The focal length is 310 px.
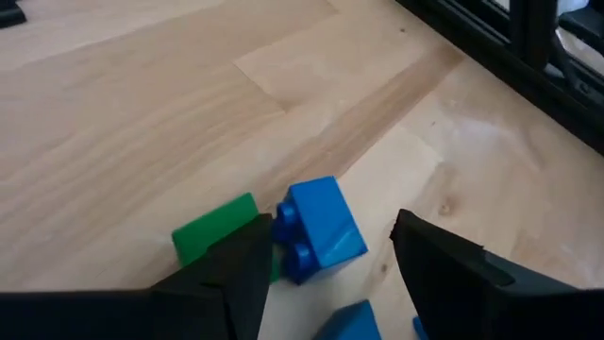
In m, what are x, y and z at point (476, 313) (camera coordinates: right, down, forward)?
(0.036, 0.030, 0.063)

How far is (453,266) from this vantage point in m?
0.070

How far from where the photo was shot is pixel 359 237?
0.109m

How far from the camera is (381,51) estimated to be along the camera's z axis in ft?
0.754

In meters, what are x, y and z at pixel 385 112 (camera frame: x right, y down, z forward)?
(0.052, -0.037, 0.195)

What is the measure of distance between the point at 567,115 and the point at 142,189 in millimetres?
308

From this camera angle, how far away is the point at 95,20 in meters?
0.168

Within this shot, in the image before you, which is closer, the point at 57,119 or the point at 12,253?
the point at 12,253

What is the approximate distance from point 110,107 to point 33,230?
62 mm

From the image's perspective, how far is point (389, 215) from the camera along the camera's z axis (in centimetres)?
15.5

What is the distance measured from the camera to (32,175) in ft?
0.386

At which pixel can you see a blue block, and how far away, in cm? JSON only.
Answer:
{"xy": [321, 227], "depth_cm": 10.7}

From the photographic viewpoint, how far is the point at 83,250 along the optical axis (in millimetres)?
110

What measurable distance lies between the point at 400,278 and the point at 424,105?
12.4cm

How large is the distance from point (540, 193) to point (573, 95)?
4.06 inches

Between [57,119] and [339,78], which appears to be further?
[339,78]

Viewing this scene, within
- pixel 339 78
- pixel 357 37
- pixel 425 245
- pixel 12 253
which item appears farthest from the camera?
pixel 357 37

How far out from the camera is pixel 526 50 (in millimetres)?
241
